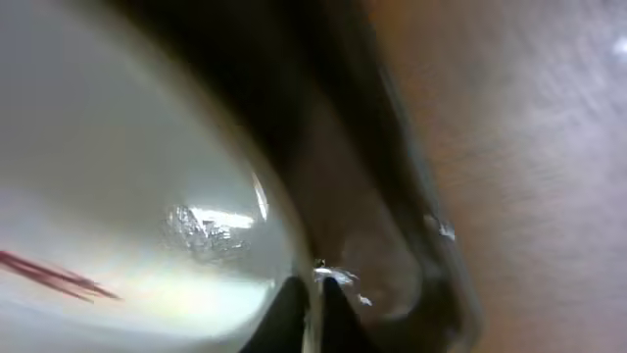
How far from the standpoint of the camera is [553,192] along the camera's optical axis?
0.071 m

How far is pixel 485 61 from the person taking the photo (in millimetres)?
55

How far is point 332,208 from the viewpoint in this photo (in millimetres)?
81

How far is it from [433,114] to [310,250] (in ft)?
0.166

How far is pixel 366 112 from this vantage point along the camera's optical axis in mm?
64

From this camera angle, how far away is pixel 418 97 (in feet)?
0.200

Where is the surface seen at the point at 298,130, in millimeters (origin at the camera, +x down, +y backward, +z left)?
(-10, -70, 3)

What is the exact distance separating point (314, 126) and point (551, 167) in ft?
0.167

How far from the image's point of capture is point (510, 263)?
88mm

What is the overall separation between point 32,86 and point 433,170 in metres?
0.090

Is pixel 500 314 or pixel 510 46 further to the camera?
pixel 500 314

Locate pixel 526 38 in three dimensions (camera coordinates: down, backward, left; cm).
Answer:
(-2.3, -5.2, -3.6)

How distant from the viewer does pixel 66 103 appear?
0.231ft

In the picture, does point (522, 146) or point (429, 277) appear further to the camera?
point (429, 277)

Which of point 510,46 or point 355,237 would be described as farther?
point 355,237

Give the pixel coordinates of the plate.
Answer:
[117, 196]

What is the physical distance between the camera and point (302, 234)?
88 millimetres
